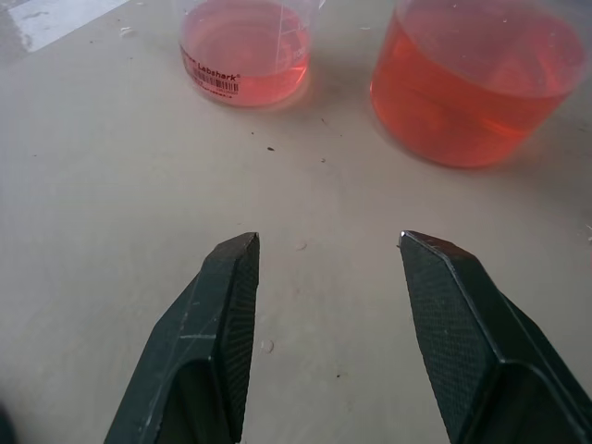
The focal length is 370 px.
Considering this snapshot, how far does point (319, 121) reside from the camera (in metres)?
0.177

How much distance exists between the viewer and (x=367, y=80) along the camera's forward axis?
19.5 centimetres

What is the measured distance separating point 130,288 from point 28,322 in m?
0.032

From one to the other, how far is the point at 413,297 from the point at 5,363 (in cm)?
12.1

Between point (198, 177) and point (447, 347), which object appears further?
point (198, 177)

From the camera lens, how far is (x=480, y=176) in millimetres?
169

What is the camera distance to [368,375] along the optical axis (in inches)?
4.28

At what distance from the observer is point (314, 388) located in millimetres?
107

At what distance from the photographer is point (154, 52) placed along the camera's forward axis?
18.7 centimetres

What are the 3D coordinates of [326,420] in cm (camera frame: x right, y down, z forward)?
(0.8, 5.6, 10.2)

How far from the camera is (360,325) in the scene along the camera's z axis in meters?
0.119

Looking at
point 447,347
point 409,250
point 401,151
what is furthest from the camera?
point 401,151

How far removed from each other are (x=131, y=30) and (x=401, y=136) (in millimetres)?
153

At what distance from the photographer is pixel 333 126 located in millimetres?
176

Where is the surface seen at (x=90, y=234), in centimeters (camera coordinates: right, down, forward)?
(-7.6, 0.5, 13.3)

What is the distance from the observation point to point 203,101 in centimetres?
17.4

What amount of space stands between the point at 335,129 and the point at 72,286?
0.417ft

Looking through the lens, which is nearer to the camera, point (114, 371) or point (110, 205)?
point (114, 371)

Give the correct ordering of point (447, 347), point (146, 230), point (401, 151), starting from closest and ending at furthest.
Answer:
point (447, 347), point (146, 230), point (401, 151)

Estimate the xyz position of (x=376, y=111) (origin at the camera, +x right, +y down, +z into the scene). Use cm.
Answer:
(4.0, -5.5, 18.3)

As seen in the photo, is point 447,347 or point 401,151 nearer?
point 447,347

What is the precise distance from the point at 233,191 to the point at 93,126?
70 millimetres

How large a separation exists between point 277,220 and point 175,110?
75 millimetres
